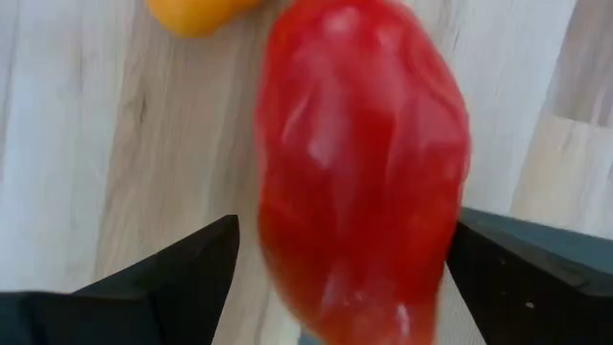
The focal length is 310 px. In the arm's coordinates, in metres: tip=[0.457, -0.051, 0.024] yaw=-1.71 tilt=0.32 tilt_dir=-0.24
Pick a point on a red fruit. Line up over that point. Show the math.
Red fruit: pixel (359, 152)
Spot straight below the gripper: (335, 226)
Offset right in the image ≈ 0.003 m
Offset up in the image ≈ 0.026 m
Image right, in the arm's axes = (cos(yaw), sin(yaw)) = (cos(-1.71), sin(-1.71)) = (-0.139, -0.990)
Image up, in the arm's axes = (-sin(yaw), cos(yaw)) = (0.990, -0.139)
Move = offset right · image right + offset up · image up = 0.003 · (-0.139, -0.990) + 0.026 · (0.990, -0.139) = (0.025, -0.007) m
Target = tip + move = (0.457, -0.051) + (0.025, -0.007) = (0.482, -0.058) m
Distance to move = √(0.025² + (-0.007)²) = 0.026 m
Lined up to begin with (within 0.02 m)? 0.026 ≥ 0.02, so no
